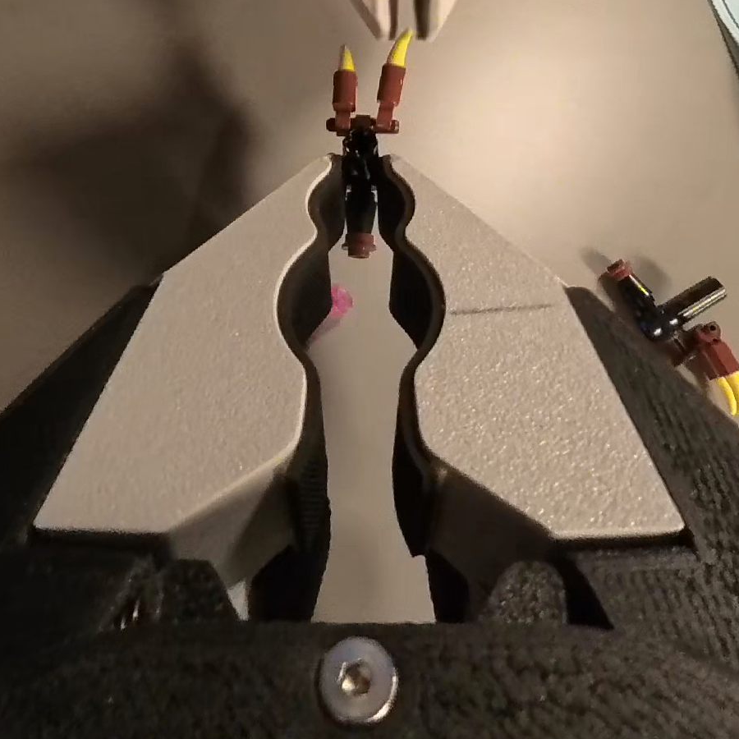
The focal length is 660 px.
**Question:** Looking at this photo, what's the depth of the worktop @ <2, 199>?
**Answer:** 6.0 inches

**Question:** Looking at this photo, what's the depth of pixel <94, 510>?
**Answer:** 2.8 inches

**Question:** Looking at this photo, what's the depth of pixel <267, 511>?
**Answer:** 2.9 inches

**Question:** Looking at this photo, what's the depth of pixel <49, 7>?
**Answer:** 6.6 inches

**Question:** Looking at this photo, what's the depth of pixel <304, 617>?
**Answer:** 5.9 inches

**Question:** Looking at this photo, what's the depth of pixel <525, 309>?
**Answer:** 3.6 inches

